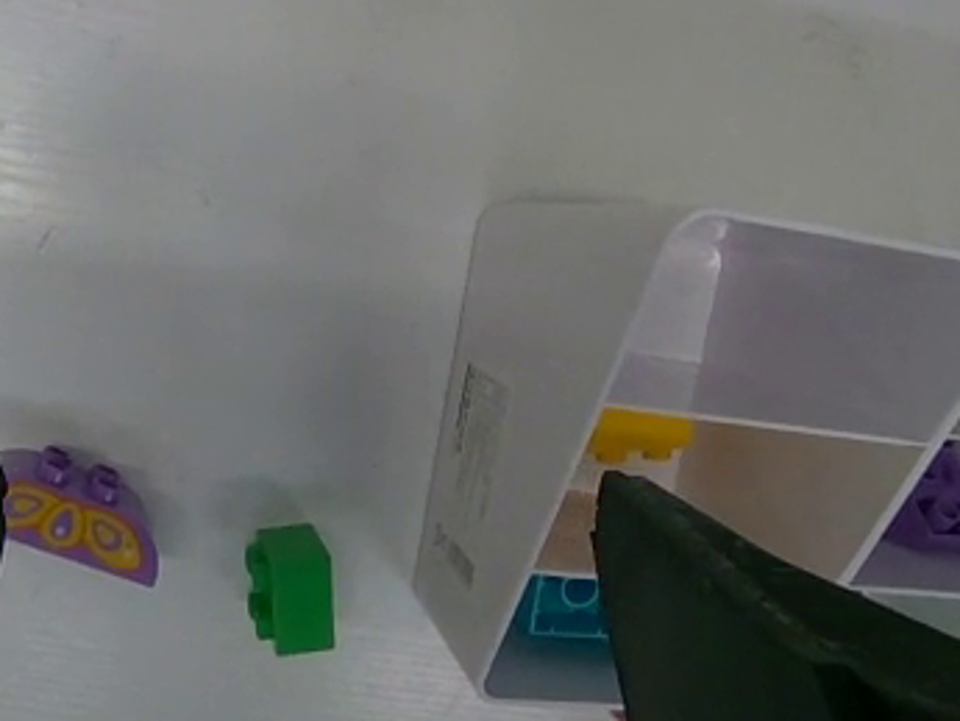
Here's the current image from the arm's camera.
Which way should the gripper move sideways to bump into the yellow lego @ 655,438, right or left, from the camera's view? Right
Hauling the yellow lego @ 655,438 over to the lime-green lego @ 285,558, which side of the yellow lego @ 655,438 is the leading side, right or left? Left
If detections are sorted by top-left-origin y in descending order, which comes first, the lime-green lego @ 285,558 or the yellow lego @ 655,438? The lime-green lego
